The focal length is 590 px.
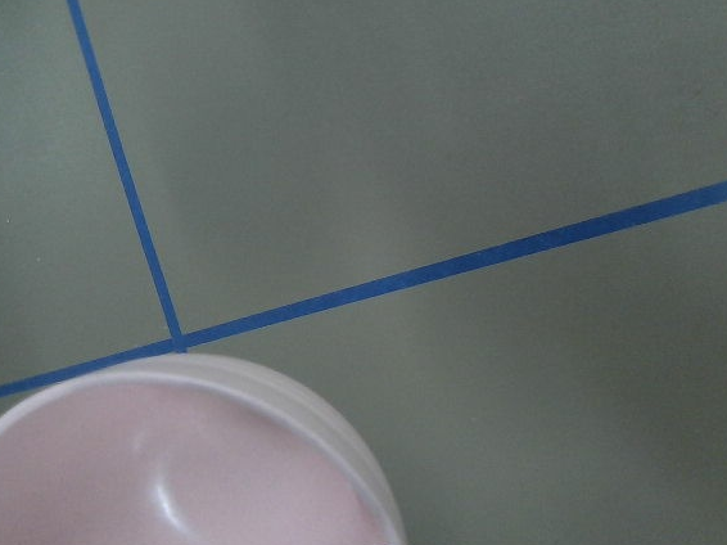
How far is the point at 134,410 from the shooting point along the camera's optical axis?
0.623ft

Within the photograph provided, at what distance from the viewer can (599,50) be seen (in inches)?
12.34

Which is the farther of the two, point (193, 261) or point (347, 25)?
point (193, 261)

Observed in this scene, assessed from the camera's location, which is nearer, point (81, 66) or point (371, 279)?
point (371, 279)

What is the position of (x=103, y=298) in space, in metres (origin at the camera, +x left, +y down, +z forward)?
(0.200, 0.020, 0.452)

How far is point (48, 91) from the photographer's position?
446 millimetres

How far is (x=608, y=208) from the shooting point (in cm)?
32.2

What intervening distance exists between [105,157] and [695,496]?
0.44 m

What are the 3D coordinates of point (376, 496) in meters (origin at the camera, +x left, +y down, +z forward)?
(-0.003, 0.058, 0.156)

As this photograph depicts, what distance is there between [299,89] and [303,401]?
0.835 feet

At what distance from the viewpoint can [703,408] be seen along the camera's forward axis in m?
0.32

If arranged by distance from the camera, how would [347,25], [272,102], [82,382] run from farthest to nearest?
1. [272,102]
2. [347,25]
3. [82,382]

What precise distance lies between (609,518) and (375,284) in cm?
19.0

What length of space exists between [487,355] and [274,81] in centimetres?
21.8

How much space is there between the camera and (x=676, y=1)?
0.980ft

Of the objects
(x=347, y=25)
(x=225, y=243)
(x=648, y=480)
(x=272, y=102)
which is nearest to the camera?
(x=648, y=480)

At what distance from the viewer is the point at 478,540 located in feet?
1.22

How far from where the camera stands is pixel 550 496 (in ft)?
1.16

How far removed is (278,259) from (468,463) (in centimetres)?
17.8

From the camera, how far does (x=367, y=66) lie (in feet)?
1.17

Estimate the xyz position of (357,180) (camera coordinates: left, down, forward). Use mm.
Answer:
(4, -57, 369)

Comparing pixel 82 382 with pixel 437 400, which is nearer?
pixel 82 382

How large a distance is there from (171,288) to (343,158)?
163 mm
